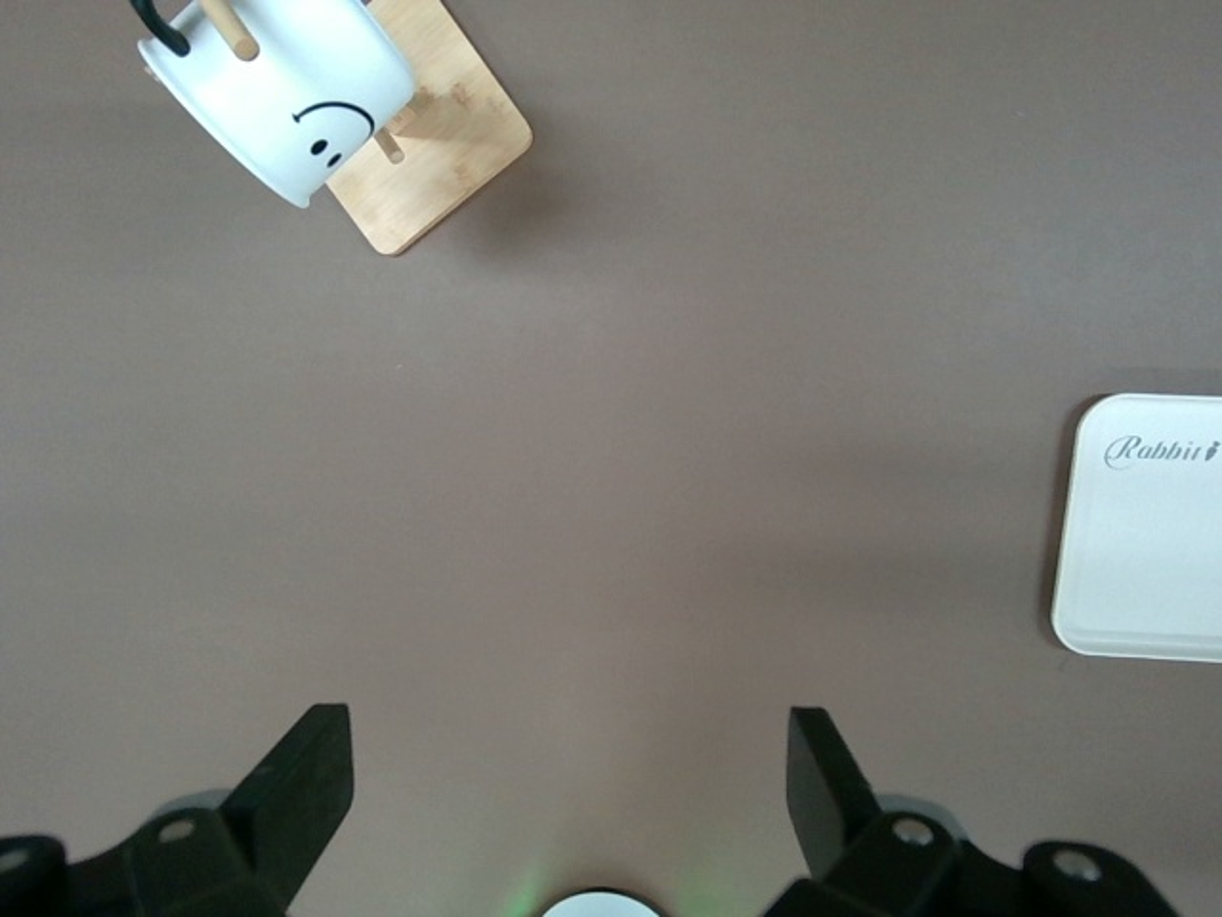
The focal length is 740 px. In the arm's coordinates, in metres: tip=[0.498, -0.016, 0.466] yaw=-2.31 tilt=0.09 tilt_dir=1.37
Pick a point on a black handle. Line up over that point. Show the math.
Black handle: pixel (167, 29)
Where the gripper would land: (647, 466)
Offset right in the image ≈ -0.189 m
Offset up in the image ≈ 0.230 m
Image right, in the arm's axes = (cos(yaw), sin(yaw)) = (cos(-2.31), sin(-2.31)) = (-0.674, -0.739)
Image up, in the arm's axes = (-sin(yaw), cos(yaw)) = (0.739, -0.674)
Move = offset right × image right + offset up × image up = -0.189 × (-0.674, -0.739) + 0.230 × (0.739, -0.674) = (0.297, -0.015) m
Goal = tip + move = (0.498, -0.016) + (0.297, -0.015) = (0.795, -0.031) m
Length of the move = √(0.297² + (-0.015)²) = 0.297 m
Lined up already (within 0.02 m)? 0.297 ≥ 0.02, so no
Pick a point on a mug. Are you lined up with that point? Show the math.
Mug: pixel (329, 77)
Where the gripper would land: (647, 466)
Offset right in the image ≈ -0.129 m
Offset up in the image ≈ 0.216 m
Image right, in the arm's axes = (cos(yaw), sin(yaw)) = (cos(-2.31), sin(-2.31)) = (-0.674, -0.739)
Image up, in the arm's axes = (-sin(yaw), cos(yaw)) = (0.739, -0.674)
Move = offset right × image right + offset up × image up = -0.129 × (-0.674, -0.739) + 0.216 × (0.739, -0.674) = (0.247, -0.050) m
Goal = tip + move = (0.498, -0.016) + (0.247, -0.050) = (0.745, -0.066) m
Length of the move = √(0.247² + (-0.050)²) = 0.252 m
Lined up (within 0.02 m)? 0.252 ≥ 0.02, so no
